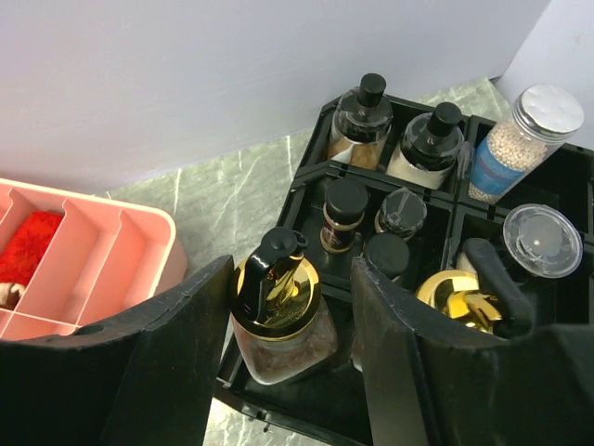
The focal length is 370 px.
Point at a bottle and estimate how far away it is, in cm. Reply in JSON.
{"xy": [428, 149], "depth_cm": 35.5}
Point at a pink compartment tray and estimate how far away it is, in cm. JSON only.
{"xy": [114, 255], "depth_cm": 35.7}
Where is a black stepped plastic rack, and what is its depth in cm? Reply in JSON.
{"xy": [322, 406], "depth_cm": 35.5}
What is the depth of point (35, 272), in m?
0.337
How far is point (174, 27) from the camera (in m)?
0.329
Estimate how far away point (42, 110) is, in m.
0.356
